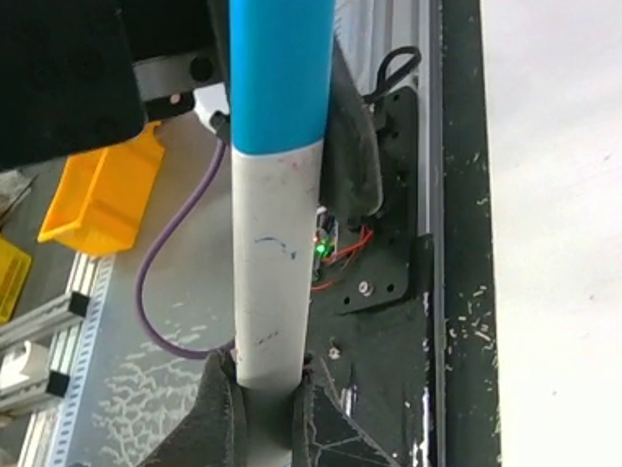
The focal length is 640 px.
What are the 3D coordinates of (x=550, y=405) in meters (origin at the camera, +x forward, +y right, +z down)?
(0.351, 0.133, 0.096)

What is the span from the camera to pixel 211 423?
3.84 inches

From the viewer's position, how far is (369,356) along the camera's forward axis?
44.9 cm

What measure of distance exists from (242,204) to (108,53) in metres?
0.071

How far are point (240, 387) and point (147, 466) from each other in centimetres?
3.5

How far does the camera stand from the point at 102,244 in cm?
79.3

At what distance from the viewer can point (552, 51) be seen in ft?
1.552

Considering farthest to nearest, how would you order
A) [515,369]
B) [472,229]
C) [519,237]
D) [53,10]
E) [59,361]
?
[59,361] → [472,229] → [519,237] → [515,369] → [53,10]

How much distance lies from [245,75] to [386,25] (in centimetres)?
58.3

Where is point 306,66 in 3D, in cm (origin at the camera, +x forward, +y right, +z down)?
(7.8, -0.1, -2.0)

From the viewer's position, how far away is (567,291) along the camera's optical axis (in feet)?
1.238

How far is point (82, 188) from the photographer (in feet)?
2.725

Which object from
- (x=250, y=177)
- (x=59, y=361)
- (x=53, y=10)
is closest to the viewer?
(x=250, y=177)

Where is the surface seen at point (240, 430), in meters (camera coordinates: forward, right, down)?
(0.100, -0.011, 0.032)

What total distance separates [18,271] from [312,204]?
11.994 ft

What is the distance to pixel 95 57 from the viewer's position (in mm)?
140

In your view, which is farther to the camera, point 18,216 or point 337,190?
point 18,216

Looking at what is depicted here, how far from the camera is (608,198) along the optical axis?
389mm

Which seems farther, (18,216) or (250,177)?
(18,216)

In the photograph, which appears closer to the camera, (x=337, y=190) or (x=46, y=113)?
(x=337, y=190)

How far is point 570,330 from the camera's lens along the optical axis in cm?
36.5

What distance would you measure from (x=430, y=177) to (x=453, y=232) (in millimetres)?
50

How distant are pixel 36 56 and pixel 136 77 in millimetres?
22
